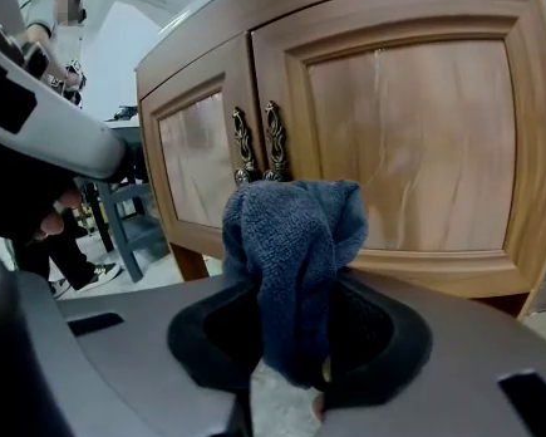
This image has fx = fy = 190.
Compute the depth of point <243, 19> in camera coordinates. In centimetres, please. It's roughly 13.0 centimeters from the lens.
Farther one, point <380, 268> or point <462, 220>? Point <380, 268>.
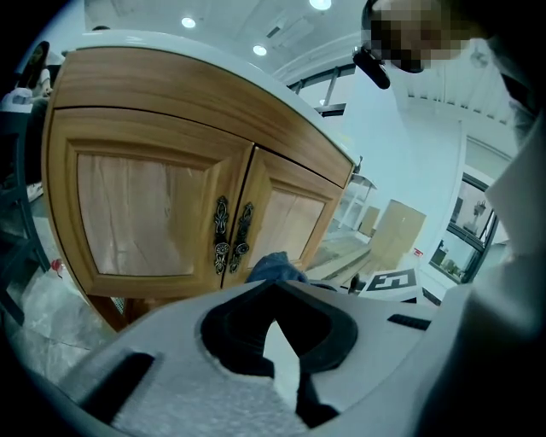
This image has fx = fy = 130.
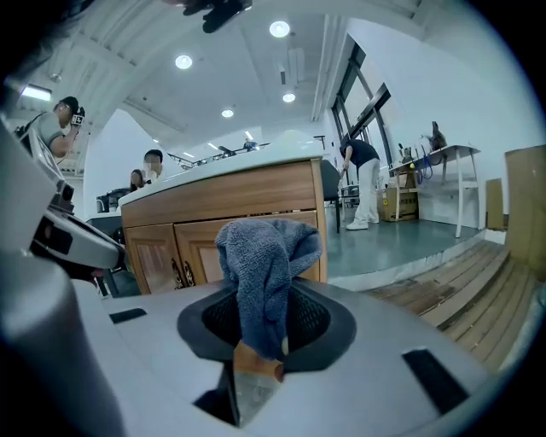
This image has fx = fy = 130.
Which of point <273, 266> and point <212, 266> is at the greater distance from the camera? point <212, 266>
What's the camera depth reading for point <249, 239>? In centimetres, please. Roughly 8.5 centimeters from the viewpoint.
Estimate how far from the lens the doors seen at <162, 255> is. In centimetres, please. It's about 25.3 centimeters away.
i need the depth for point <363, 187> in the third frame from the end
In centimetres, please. I'd estimate 15.0 centimeters.
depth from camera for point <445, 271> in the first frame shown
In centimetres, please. About 13.1 centimeters from the camera.
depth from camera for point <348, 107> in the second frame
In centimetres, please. Close to 215.8 centimeters.
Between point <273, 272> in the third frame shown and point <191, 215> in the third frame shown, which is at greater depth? Probably point <191, 215> in the third frame shown.
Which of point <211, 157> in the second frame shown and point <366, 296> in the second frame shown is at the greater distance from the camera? Looks like point <211, 157> in the second frame shown.
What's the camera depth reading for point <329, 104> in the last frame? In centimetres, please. Estimated at 421.7 centimeters.
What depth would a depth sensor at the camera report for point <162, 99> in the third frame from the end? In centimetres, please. Close to 24.5 centimeters.
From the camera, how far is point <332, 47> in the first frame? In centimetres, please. Looks like 10.7 centimeters.
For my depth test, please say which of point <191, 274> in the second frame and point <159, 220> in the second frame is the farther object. Point <191, 274> in the second frame sits farther back.
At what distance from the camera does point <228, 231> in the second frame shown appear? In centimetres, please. It's roughly 19.5 centimeters from the lens.
